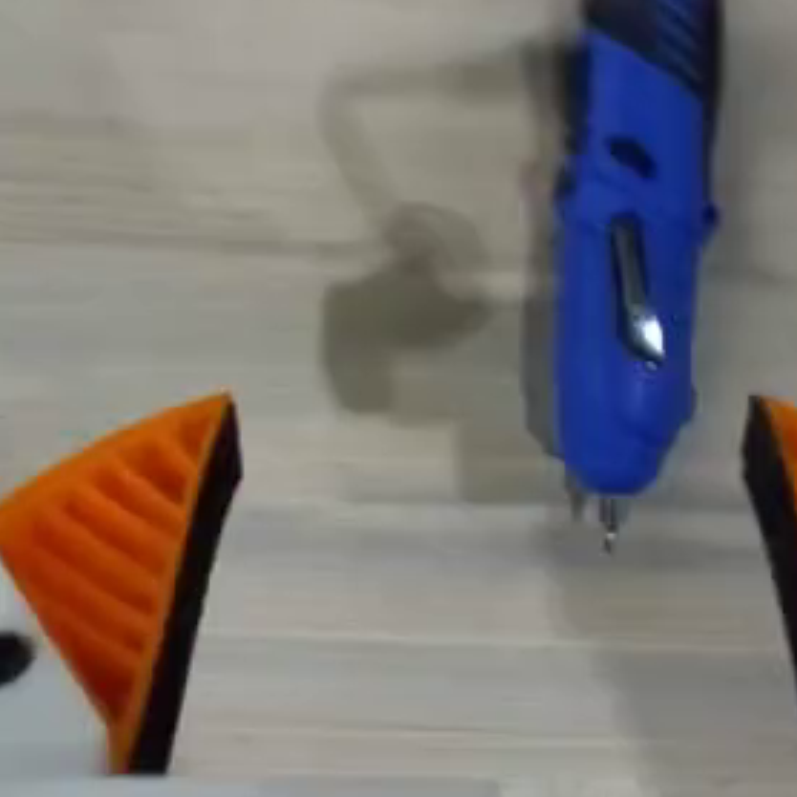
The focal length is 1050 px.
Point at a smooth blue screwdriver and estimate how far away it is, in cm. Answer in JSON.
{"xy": [640, 81], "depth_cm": 33.0}
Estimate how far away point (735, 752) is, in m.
0.415
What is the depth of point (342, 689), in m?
0.403
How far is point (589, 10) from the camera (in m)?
0.333
